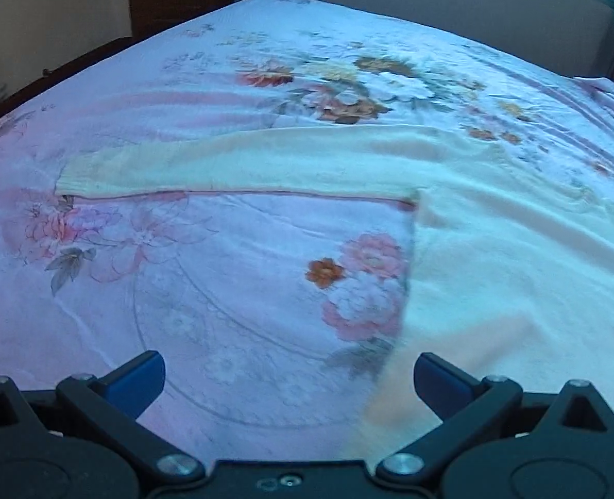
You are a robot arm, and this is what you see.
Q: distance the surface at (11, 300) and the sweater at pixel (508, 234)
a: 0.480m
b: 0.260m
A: a: 0.480m
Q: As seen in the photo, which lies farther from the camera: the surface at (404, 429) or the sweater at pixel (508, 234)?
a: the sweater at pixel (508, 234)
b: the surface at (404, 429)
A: a: the sweater at pixel (508, 234)
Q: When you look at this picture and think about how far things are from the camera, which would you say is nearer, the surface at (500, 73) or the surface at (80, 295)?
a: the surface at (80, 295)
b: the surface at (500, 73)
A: a: the surface at (80, 295)
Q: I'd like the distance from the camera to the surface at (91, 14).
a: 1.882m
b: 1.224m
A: a: 1.882m
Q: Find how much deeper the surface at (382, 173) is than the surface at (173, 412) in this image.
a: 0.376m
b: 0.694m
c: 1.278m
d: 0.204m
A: d: 0.204m
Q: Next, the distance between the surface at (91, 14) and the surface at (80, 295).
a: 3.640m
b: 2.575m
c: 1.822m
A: b: 2.575m
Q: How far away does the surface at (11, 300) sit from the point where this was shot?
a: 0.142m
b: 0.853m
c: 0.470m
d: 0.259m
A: d: 0.259m
